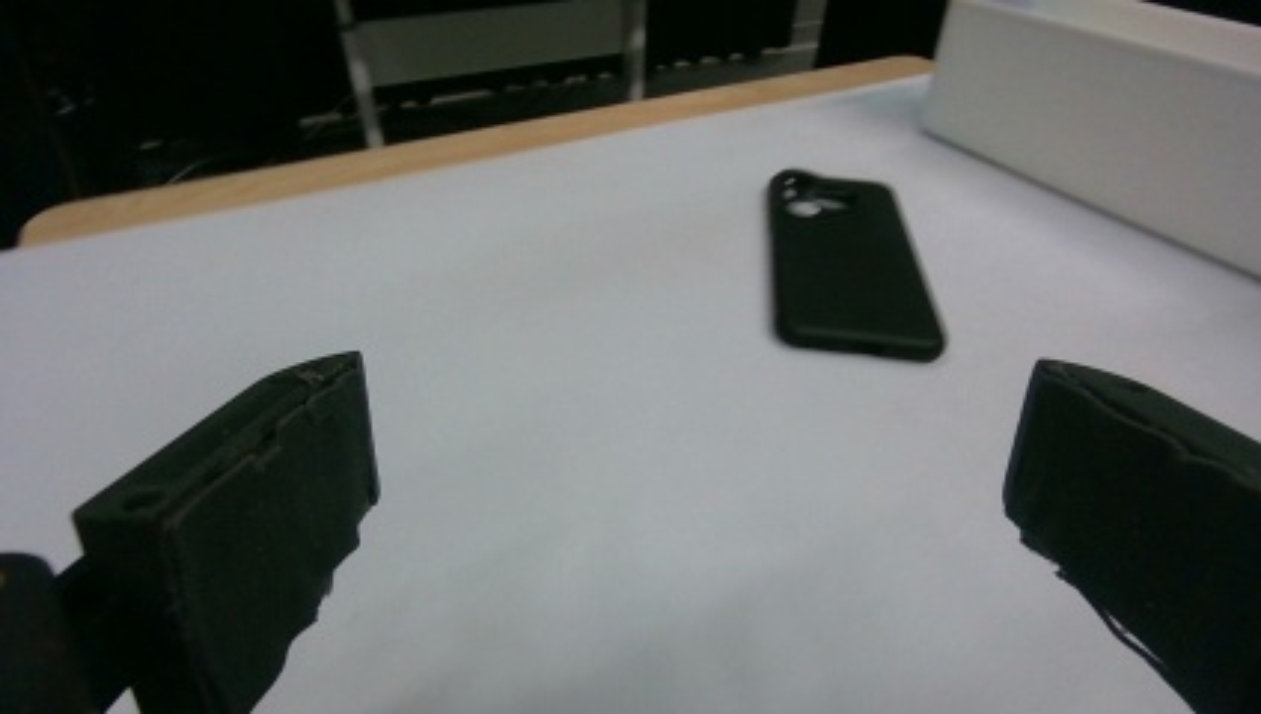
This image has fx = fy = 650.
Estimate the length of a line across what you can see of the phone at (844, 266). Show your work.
Real size ≈ 7.7 cm
Edges: (774, 269), (917, 263)
Size in pixels = √((917 - 774)² + (269 - 263)²) = 143 px
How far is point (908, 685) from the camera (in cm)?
18.3
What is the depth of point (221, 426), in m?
0.069
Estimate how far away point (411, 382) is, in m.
0.270
